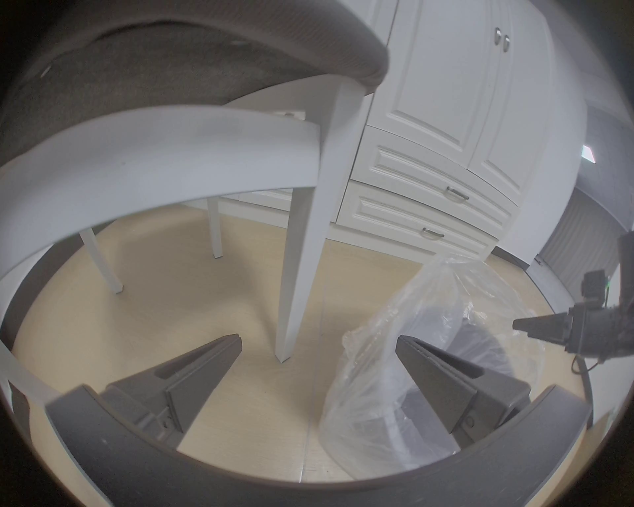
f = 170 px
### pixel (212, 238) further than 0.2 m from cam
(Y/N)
Y

